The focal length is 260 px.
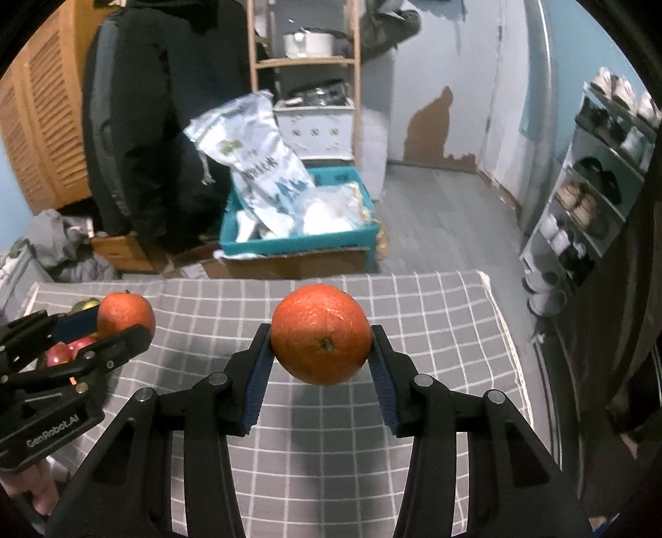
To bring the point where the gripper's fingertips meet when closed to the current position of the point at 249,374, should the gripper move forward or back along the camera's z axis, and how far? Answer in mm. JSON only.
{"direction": "back", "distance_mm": 52}

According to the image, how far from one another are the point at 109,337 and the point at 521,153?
5.900 ft

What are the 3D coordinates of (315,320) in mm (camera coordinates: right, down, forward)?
(-2, 20, 95)

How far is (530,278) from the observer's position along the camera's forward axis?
2.635 feet

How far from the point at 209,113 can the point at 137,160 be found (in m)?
0.21

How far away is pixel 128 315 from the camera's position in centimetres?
12.4

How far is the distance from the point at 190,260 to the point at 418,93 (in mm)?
1486

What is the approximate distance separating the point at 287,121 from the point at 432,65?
112.2 centimetres

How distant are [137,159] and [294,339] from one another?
2.015ft

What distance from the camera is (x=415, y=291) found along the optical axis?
391mm

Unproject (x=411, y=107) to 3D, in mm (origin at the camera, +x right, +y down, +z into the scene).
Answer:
(543, -958, 1241)

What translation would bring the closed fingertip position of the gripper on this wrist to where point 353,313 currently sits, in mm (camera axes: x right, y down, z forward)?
(12, -18, -29)

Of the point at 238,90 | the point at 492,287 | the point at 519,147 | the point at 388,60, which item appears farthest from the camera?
the point at 519,147

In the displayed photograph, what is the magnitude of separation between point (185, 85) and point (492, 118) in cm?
171.0

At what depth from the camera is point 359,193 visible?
1.592 ft

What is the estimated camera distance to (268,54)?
0.66 m

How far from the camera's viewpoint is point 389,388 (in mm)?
74

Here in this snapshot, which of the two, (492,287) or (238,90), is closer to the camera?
(238,90)

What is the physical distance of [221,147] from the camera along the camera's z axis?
0.47 meters

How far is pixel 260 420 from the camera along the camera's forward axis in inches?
11.18

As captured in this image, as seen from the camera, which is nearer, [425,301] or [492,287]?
[425,301]

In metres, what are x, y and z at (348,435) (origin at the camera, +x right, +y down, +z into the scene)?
(0.035, 0.210, 0.269)

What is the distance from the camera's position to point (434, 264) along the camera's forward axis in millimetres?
948

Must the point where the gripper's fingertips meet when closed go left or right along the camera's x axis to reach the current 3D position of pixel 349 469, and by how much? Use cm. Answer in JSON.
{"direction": "right", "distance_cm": 3.4}

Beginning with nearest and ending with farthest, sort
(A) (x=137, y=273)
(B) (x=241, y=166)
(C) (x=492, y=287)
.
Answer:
(B) (x=241, y=166), (C) (x=492, y=287), (A) (x=137, y=273)

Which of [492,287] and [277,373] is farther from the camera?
[492,287]

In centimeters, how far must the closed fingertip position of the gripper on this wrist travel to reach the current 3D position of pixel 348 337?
3.8
